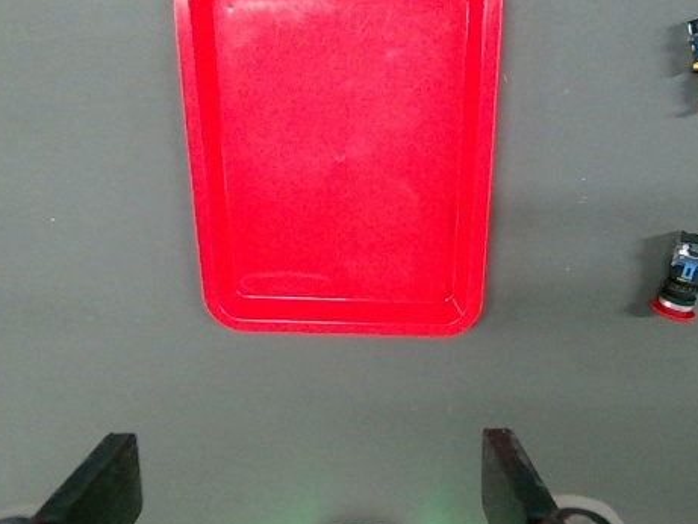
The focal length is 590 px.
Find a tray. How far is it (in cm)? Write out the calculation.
Position in the image: (339, 74)
Endpoints: (188, 149), (493, 142)
Apparent size = sqrt((493 - 188)^2 + (149 - 142)^2) = 305 px
Real size ≈ 26.7 cm
Depth = focal length * real size / apparent size = 590 * 26.7 / 305 = 51.6 cm
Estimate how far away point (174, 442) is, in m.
0.655
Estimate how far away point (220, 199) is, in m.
0.549
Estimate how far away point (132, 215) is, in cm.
57.2
